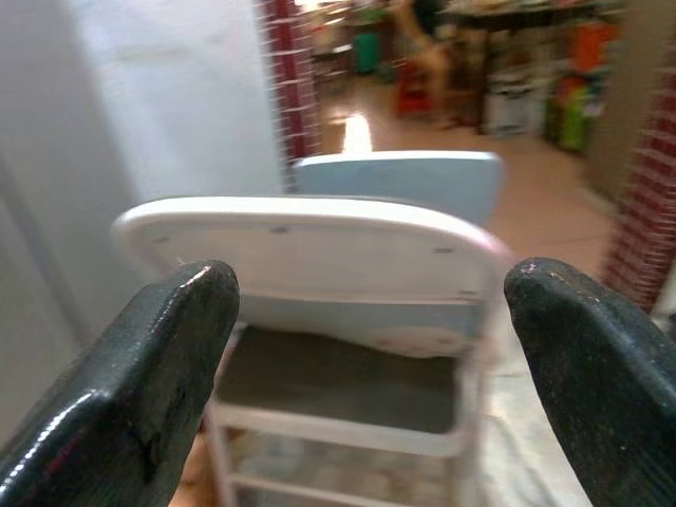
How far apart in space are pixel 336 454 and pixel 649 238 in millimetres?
971

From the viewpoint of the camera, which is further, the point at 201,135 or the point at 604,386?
the point at 201,135

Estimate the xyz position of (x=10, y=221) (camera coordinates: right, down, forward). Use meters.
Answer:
(-0.382, -0.031, 0.497)

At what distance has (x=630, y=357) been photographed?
6.2 cm

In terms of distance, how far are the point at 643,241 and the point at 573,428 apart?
132.5 cm

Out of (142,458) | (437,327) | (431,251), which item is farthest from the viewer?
(437,327)

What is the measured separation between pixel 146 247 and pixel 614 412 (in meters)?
0.47

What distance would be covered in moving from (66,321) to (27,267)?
10.3 cm

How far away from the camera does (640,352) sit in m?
0.06

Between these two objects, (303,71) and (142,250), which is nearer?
(142,250)

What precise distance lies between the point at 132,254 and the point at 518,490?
84.1cm

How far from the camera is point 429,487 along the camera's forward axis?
84.0 centimetres

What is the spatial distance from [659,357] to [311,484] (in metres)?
0.93

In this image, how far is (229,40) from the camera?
2.581ft

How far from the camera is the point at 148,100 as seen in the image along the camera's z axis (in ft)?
2.69

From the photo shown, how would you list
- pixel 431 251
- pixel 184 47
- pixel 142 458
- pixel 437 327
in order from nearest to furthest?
1. pixel 142 458
2. pixel 431 251
3. pixel 437 327
4. pixel 184 47

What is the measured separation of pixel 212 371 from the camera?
8.6cm

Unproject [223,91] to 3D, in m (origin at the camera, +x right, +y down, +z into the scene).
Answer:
(-0.219, -0.302, 0.821)

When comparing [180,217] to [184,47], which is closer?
[180,217]

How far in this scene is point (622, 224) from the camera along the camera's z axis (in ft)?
3.97

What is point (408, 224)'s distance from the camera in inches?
13.77

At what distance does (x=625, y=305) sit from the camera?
71mm

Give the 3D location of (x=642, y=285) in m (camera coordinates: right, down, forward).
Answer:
(0.838, 0.103, 1.163)
